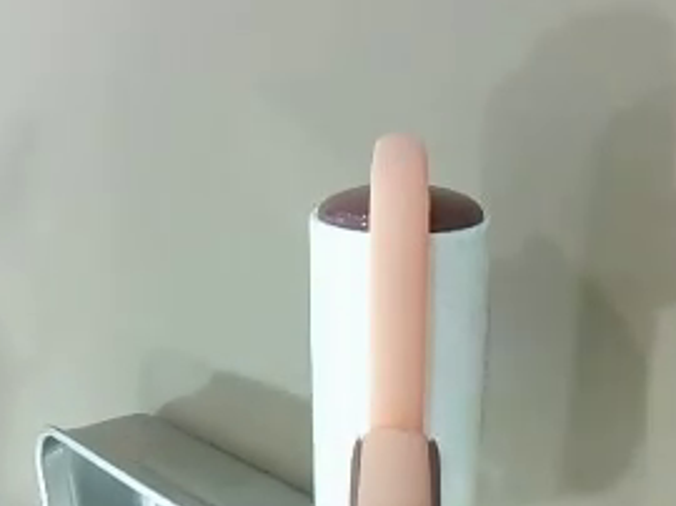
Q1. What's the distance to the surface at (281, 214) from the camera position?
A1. 337mm

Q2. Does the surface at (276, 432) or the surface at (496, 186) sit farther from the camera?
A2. the surface at (276, 432)

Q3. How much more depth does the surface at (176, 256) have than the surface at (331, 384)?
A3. 197mm

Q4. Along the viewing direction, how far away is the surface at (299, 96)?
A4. 319mm

